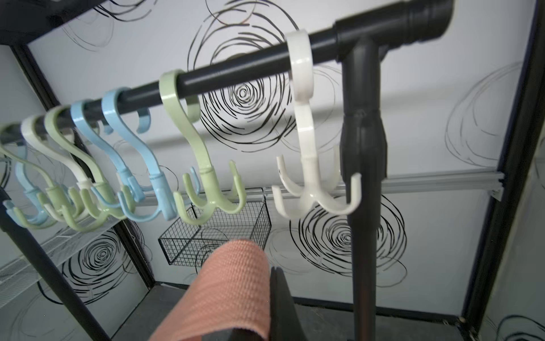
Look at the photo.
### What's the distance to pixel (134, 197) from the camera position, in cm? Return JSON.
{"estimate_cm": 22.1}

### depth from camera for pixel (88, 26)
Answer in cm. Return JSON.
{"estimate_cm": 51.2}

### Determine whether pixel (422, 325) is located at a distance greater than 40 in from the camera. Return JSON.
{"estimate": false}

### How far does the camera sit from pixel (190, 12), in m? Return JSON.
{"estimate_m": 0.436}

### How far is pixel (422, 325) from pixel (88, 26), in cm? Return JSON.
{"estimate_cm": 121.4}

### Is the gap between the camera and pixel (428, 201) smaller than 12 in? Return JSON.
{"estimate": false}

